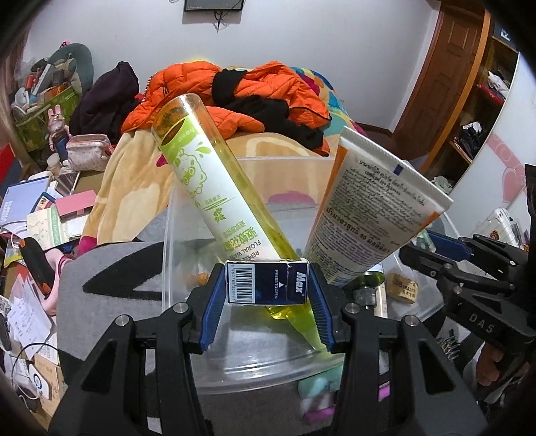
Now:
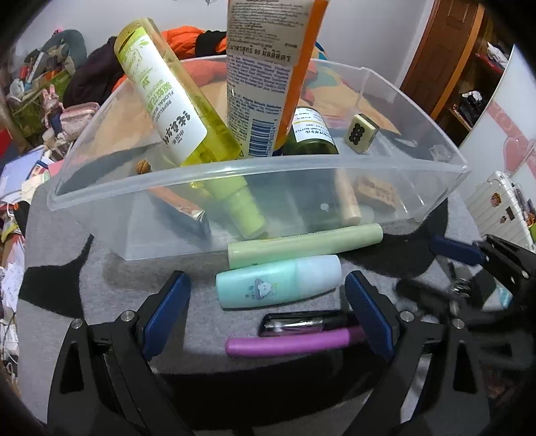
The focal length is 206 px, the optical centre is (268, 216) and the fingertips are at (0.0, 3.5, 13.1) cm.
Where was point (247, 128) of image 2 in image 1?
[329, 279]
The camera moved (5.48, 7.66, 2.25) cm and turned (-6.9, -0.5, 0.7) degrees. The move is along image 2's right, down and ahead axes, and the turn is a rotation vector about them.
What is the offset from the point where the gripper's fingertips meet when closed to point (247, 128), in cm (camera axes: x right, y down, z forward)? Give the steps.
In image 1: (329, 279)
Lens distortion: too large to triangulate
Estimated depth ≈ 11.1 cm
Right of the camera ≈ -1.2 cm
Down from the camera ≈ -5.1 cm
Offset = (right, down, depth) - fingertips = (-1.2, -5.1, 11.1) - (0.0, 3.5, 13.1) = (-1.2, -8.6, -2.0) cm
Would the fingertips close on that exact spot? no
